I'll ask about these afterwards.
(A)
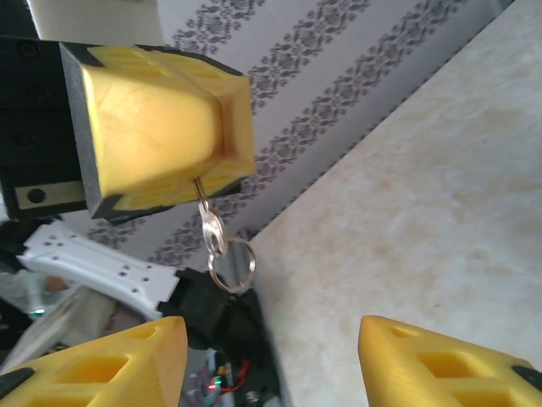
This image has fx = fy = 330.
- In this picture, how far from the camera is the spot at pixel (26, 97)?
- The spot at pixel (26, 97) has a depth from the camera of 118 mm.
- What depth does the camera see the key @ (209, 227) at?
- Looking through the camera, the key @ (209, 227) is about 96 mm away.
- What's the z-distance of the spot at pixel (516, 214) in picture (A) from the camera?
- Seen from the camera, the spot at pixel (516, 214) in picture (A) lies at a depth of 344 mm.
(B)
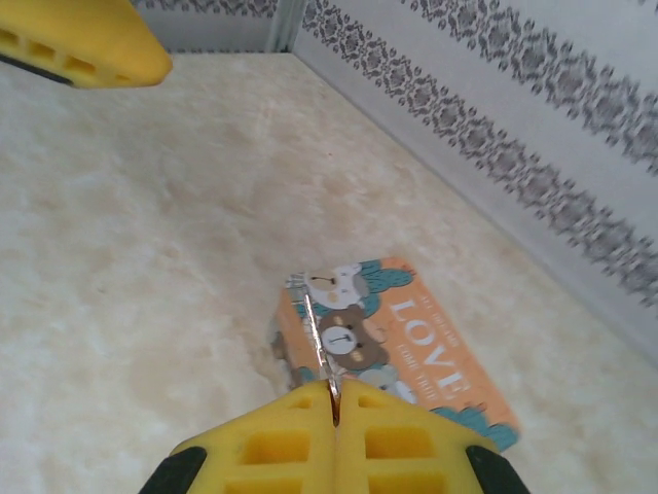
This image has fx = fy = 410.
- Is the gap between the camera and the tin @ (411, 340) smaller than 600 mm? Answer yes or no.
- Yes.
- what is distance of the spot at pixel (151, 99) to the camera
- The depth of the spot at pixel (151, 99) is 532 mm.
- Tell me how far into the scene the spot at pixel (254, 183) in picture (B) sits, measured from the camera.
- The spot at pixel (254, 183) in picture (B) has a depth from the camera of 488 mm.
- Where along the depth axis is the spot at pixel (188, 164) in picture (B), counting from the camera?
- Measured from the camera, the spot at pixel (188, 164) in picture (B) is 471 mm away.
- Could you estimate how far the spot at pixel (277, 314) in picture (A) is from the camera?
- The z-distance from the camera to the spot at pixel (277, 314) in picture (A) is 497 mm.
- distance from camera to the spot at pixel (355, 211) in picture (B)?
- The distance from the camera to the spot at pixel (355, 211) in picture (B) comes out to 519 mm.
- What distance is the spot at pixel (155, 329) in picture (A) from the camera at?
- The spot at pixel (155, 329) in picture (A) is at a depth of 82 mm.
